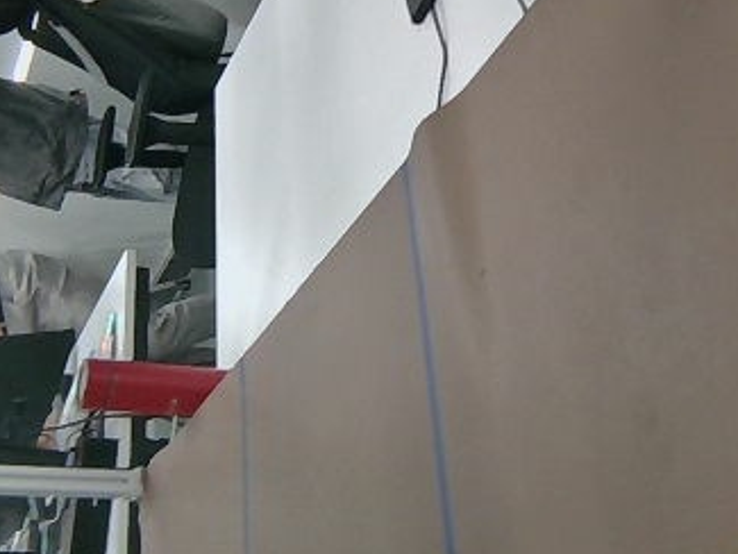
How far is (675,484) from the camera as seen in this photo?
53.0 cm

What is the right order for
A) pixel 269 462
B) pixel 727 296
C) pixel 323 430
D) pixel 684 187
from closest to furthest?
pixel 727 296 < pixel 684 187 < pixel 323 430 < pixel 269 462

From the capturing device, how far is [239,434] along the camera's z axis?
1.150 meters

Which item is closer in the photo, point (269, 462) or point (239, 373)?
point (269, 462)

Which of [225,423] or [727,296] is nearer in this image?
[727,296]

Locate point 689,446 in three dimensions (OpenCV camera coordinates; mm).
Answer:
(163, 86, 525)

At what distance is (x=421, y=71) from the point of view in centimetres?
109.4

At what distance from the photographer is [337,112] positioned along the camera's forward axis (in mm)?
1288

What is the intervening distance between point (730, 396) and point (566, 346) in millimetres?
141

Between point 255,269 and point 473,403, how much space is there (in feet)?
2.640

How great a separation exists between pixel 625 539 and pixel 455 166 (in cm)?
32.5

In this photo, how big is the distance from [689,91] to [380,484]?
1.376 ft

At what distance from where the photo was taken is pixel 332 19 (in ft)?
4.423

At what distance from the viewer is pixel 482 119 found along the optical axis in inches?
29.62

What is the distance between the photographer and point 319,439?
95.2 cm

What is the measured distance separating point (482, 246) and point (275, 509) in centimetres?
41.7

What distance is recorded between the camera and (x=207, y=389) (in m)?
1.379

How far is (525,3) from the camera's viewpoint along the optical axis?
92.6 centimetres

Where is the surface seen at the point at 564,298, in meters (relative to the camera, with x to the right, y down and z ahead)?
(0.120, 0.013, 0.638)

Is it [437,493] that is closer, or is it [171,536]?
[437,493]

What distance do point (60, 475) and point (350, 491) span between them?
2.149 ft

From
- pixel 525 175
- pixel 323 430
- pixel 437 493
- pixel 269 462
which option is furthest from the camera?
pixel 269 462

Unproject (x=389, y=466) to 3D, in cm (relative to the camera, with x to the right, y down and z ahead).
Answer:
(1.7, 14.7, 82.3)
